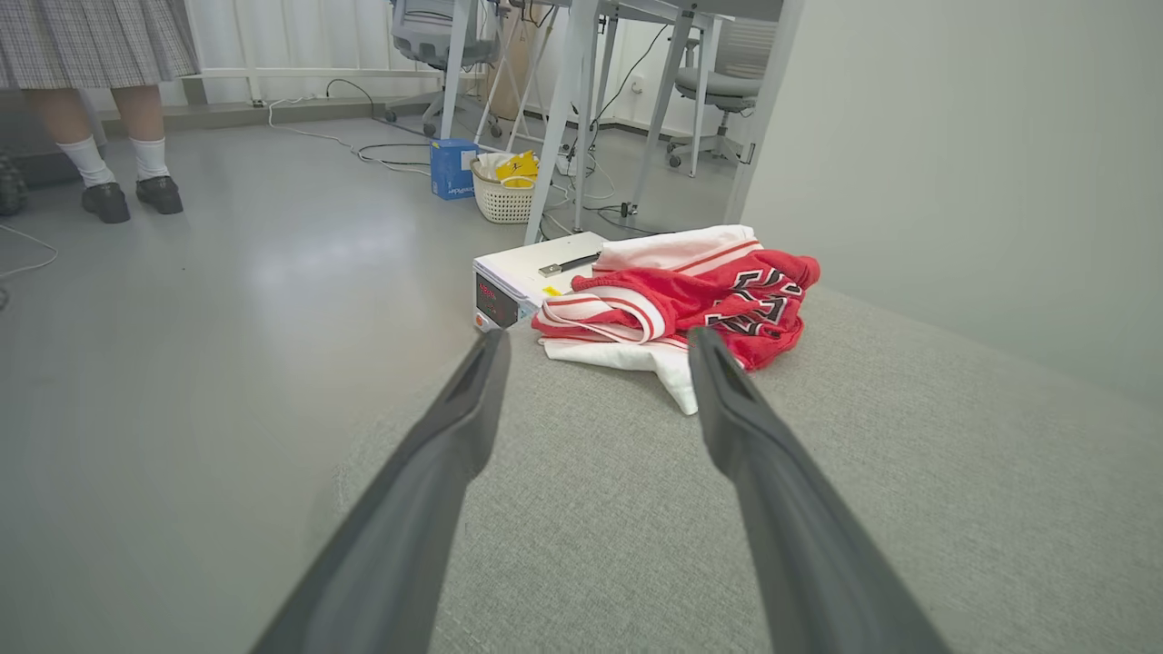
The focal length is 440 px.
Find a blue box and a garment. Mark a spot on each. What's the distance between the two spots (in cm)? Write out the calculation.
Blue box: at (454, 151), depth ≈ 156.0 cm
Garment: at (676, 282), depth ≈ 35.1 cm
Offset in the image plane ≈ 75.3 cm
Depth offset = 156.0 - 35.1 = 120.9 cm
Straight-line distance = √(offset in the image plane² + depth offset²) = √(75.3² + 120.9²) = 142.4 cm
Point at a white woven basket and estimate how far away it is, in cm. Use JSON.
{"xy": [502, 201], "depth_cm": 147.1}
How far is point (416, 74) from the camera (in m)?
2.757
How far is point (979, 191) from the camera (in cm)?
56.5
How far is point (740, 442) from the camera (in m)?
0.075
